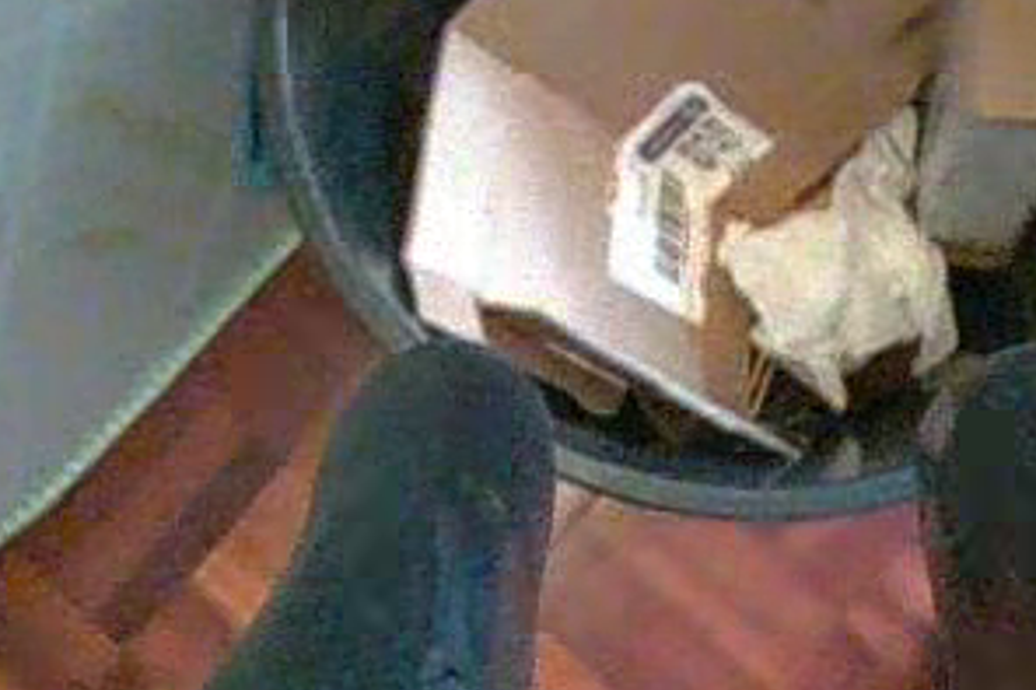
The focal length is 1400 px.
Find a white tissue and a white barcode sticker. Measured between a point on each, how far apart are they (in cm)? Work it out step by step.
White tissue: pixel (845, 281), depth ≈ 41.5 cm
White barcode sticker: pixel (680, 159), depth ≈ 42.8 cm
Difference in the image plane ≈ 6.2 cm
Depth difference = 42.8 − 41.5 = 1.3 cm
Distance = √(difference in the image plane² + depth difference²) = √(6.2² + 1.3²) = 6.3 cm
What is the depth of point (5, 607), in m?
0.553
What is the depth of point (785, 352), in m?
0.418
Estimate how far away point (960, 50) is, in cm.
38.8
